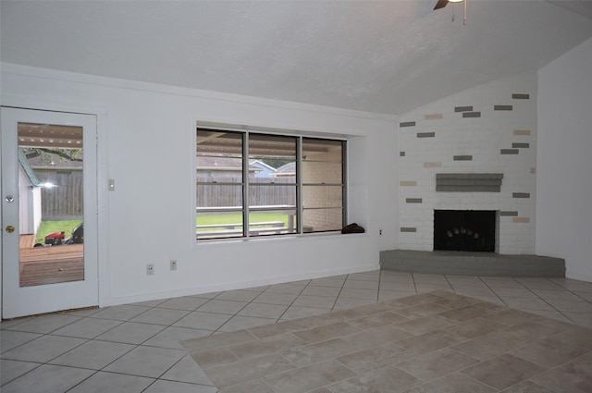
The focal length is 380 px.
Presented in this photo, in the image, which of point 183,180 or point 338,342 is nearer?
point 338,342

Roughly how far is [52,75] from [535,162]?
251 inches

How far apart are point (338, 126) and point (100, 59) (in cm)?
314

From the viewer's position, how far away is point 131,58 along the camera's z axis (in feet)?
12.1

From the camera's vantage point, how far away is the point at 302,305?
406 cm

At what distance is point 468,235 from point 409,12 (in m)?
3.73

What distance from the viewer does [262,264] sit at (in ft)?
16.1

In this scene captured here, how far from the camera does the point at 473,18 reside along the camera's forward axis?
13.4 ft

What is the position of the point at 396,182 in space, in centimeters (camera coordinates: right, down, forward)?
(161, -22, 606)

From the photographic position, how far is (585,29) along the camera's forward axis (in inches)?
189

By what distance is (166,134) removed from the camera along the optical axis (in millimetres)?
4262

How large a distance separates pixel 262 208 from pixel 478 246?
3485 mm

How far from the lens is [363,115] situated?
5734mm

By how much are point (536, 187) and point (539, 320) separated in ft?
9.37

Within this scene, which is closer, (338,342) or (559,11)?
(338,342)

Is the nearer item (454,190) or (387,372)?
(387,372)

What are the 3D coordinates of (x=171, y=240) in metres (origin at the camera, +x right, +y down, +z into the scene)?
(-1.41, 0.50, 4.29)

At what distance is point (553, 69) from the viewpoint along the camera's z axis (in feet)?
18.1

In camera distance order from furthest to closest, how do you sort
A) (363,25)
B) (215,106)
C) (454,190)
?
(454,190)
(215,106)
(363,25)

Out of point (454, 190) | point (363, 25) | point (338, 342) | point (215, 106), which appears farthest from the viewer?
point (454, 190)

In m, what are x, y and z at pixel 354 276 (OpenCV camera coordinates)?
(0.84, 1.15, 5.39)

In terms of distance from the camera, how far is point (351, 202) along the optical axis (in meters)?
6.10

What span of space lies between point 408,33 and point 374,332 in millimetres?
3093
